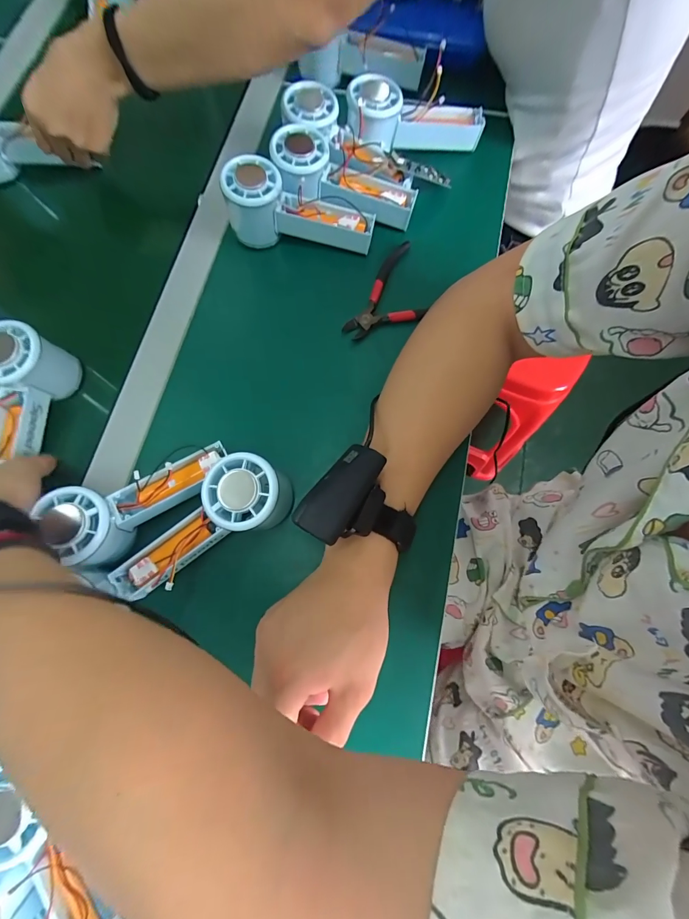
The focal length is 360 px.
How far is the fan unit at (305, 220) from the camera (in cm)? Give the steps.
Edges: (220, 173), (366, 254)
True size ≈ 17.1 cm
Apparent size = √((366 − 220)² + (254 − 173)²) = 167 px
Distance from the camera = focal length × true size ÷ apparent size = 360 × 17.1 ÷ 167 = 36.9 cm
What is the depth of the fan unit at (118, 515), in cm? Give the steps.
Edges: (32, 511), (226, 455)
True size ≈ 16.5 cm
Apparent size = √((226 − 32)² + (511 − 455)²) = 202 px
Distance from the camera = focal length × true size ÷ apparent size = 360 × 16.5 ÷ 202 = 29.4 cm
